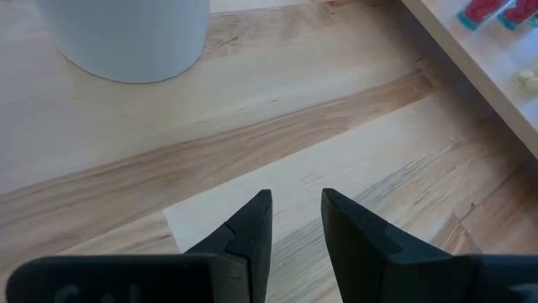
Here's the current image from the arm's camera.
On which side, left or right, of the fingers is the white pot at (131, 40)?
left

Tell me the along-axis distance from the gripper's tips to the white pot. (Unit: millimeters)
48

